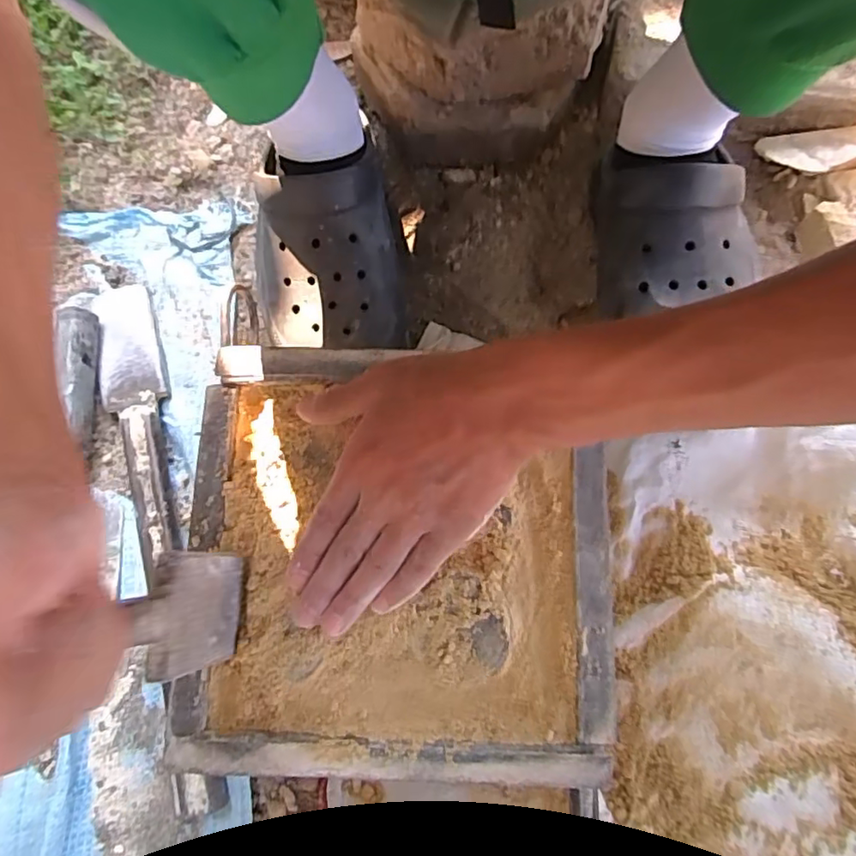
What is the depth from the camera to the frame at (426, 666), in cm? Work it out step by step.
Edge pixels: (171, 694), (616, 694)
Actual size parallel to the image plane ≈ 25.8 cm
Apparent size = 616 − 171 = 445 px
Focal length ≈ 570 px
Depth = focal length × actual size / apparent size = 570 × 25.8 / 445 = 33.0 cm
